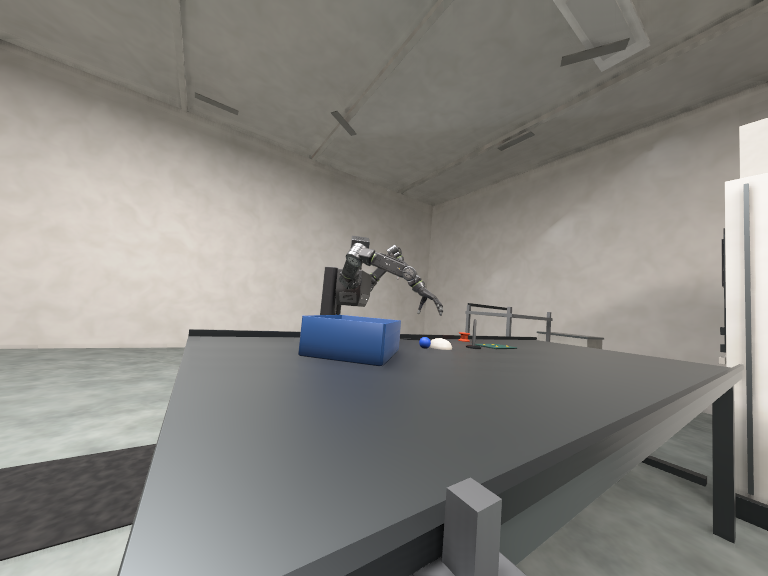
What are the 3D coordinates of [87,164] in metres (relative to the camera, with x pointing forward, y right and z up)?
(4.341, -4.761, 1.983)

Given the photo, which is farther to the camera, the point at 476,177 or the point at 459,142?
the point at 476,177

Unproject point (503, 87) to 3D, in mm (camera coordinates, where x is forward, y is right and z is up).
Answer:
(3964, 1753, 2941)

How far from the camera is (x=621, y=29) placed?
289.8 centimetres

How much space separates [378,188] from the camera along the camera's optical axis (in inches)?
294.06

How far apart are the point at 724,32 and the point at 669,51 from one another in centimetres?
40.9

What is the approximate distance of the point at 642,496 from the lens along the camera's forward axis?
1693 mm

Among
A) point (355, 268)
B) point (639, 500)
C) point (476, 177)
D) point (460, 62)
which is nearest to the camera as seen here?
point (355, 268)

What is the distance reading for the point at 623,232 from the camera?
15.019ft

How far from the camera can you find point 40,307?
4.045m

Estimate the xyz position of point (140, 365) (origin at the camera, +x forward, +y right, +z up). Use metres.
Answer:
(3.602, -3.244, -1.033)

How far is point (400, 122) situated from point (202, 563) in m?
5.703

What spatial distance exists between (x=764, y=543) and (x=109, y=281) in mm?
7316

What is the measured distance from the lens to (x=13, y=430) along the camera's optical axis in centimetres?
182.6

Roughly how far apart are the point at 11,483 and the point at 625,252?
6.883m

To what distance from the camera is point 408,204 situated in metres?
8.061

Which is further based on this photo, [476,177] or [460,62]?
[476,177]

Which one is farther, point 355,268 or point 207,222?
point 207,222

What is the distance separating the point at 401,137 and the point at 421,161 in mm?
942

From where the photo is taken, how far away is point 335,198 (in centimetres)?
674.5

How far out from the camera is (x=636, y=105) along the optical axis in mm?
4081

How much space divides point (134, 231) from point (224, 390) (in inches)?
232.60

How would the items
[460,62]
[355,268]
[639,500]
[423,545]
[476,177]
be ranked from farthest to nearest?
[476,177] > [460,62] > [639,500] > [355,268] > [423,545]
